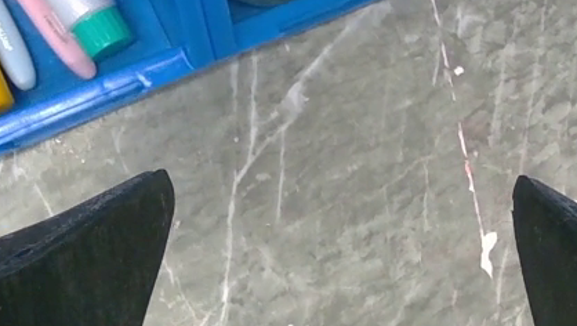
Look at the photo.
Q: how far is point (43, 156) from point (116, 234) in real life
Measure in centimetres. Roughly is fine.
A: 26 centimetres or so.
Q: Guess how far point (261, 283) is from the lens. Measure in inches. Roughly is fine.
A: Its depth is about 15 inches.
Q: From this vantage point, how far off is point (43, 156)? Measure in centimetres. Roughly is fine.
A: Depth: 36 centimetres.
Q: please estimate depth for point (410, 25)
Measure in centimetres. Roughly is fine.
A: Looks like 40 centimetres.
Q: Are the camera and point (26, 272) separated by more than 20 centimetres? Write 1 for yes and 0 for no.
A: 0
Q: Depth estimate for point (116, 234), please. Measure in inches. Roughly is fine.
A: Around 5 inches.
